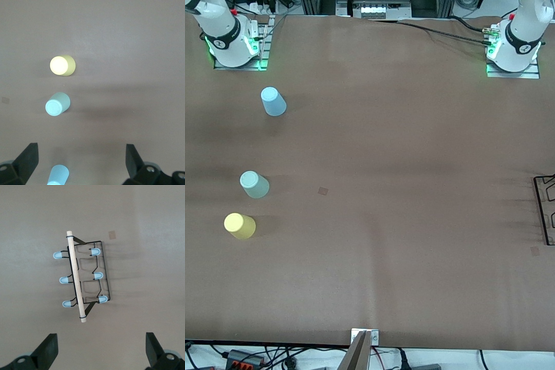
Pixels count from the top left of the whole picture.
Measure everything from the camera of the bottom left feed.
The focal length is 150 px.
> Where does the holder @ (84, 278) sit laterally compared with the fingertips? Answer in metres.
0.097 metres left.
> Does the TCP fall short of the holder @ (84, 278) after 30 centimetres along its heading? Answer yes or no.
Yes.
